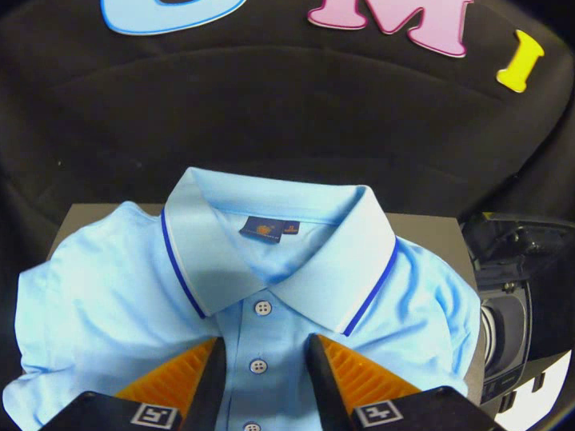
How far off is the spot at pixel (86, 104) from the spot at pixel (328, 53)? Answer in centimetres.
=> 59.6
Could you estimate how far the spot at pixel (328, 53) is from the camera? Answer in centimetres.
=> 44.5
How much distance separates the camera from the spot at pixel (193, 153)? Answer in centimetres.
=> 67.8
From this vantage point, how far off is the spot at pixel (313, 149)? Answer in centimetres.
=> 70.8
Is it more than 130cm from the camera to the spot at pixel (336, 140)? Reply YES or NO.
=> NO.
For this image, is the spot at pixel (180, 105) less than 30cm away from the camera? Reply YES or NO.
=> NO.
